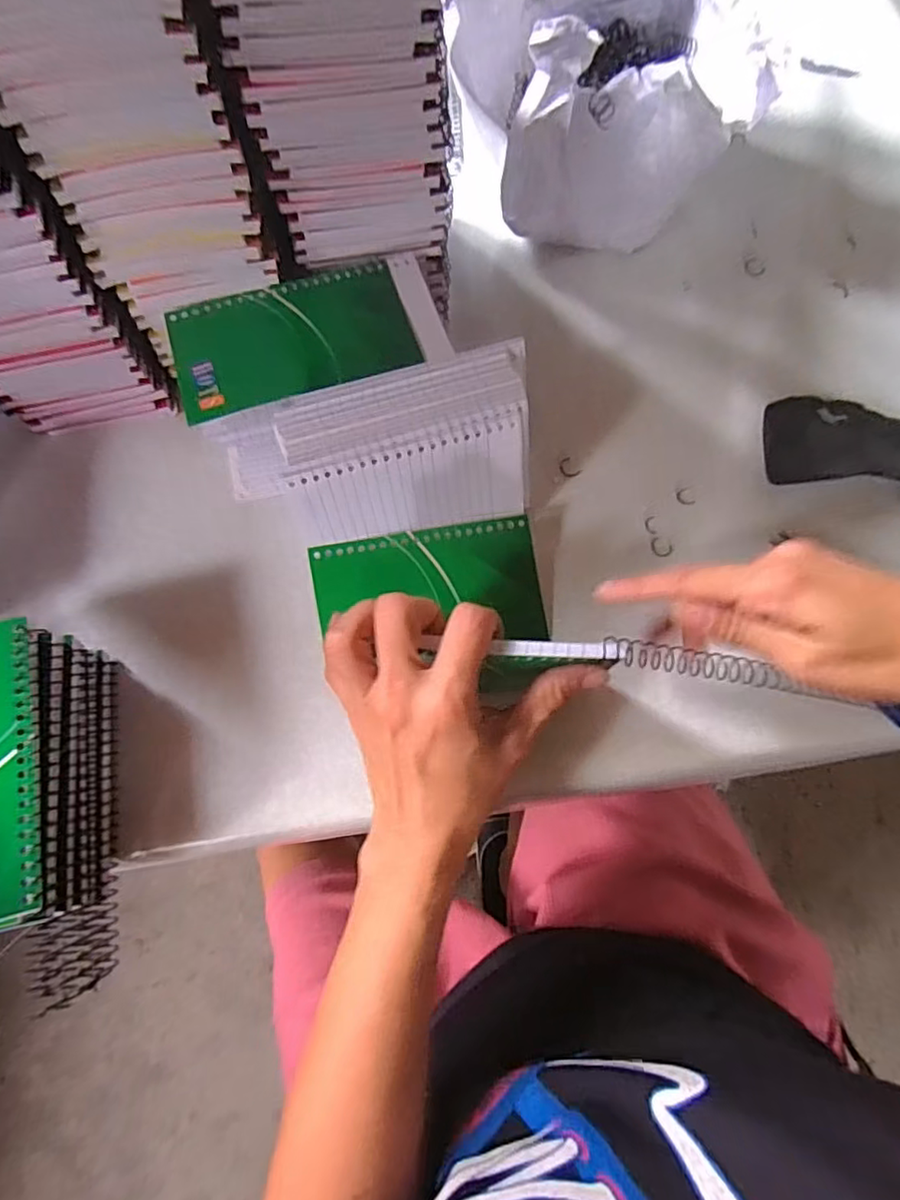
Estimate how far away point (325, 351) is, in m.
0.331
